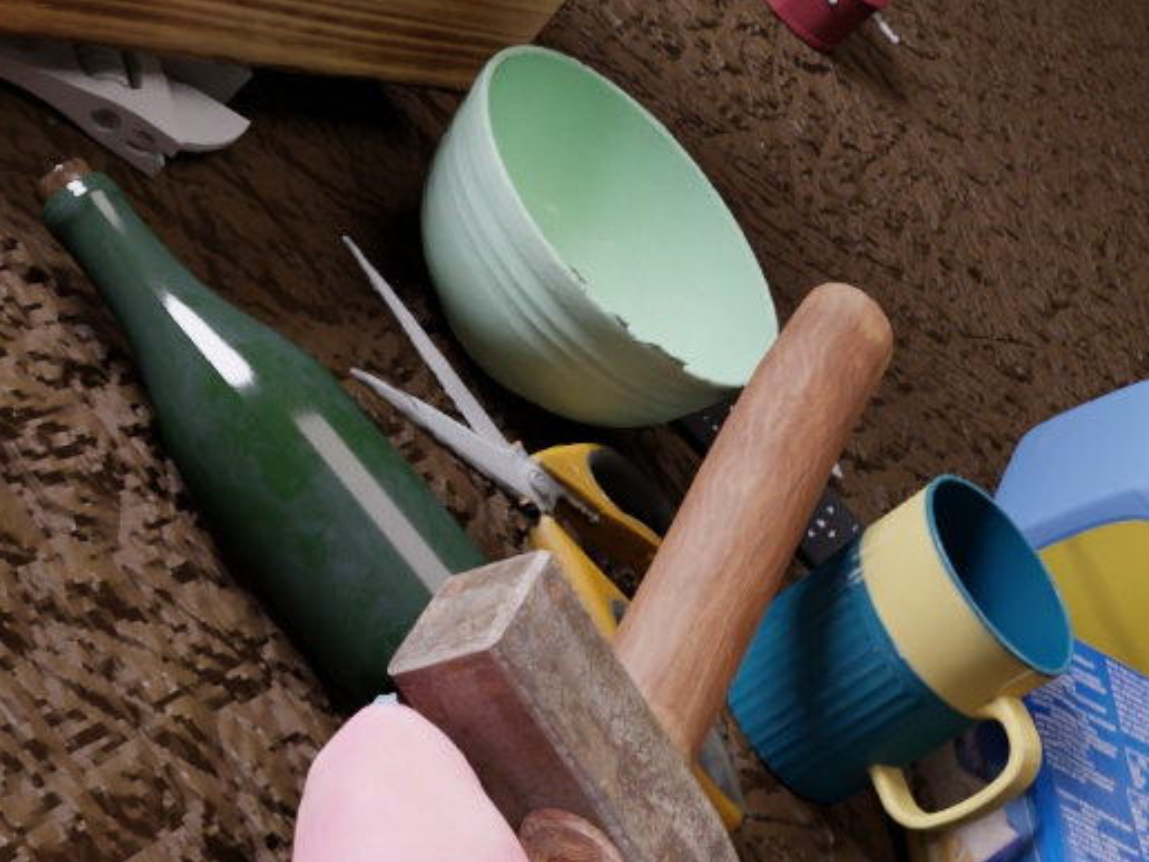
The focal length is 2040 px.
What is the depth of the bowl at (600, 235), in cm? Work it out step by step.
Edge pixels: (439, 142), (751, 376)
Physical size parallel to the image plane: about 14.4 cm
Size in pixels = sqrt((751 - 439)^2 + (376 - 142)^2) = 390 px
Distance from the camera = focal length * physical size / size in pixels = 2040 * 14.4 / 390 = 75.3 cm
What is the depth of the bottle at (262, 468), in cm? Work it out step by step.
Edge pixels: (48, 175), (411, 628)
Physical size parallel to the image plane: about 16.5 cm
Size in pixels = sqrt((411 - 48)^2 + (628 - 175)^2) = 580 px
Distance from the camera = focal length * physical size / size in pixels = 2040 * 16.5 / 580 = 58.0 cm
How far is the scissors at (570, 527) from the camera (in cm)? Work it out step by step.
Edge pixels: (344, 241), (737, 824)
Physical size parallel to the image plane: about 22.7 cm
Size in pixels = sqrt((737 - 344)^2 + (824 - 241)^2) = 703 px
Distance from the camera = focal length * physical size / size in pixels = 2040 * 22.7 / 703 = 65.9 cm
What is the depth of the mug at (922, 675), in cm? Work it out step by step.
Edge pixels: (765, 767), (1041, 559)
Physical size parallel to the image plane: about 12.6 cm
Size in pixels = sqrt((1041 - 765)^2 + (767 - 559)^2) = 346 px
Distance from the camera = focal length * physical size / size in pixels = 2040 * 12.6 / 346 = 74.3 cm
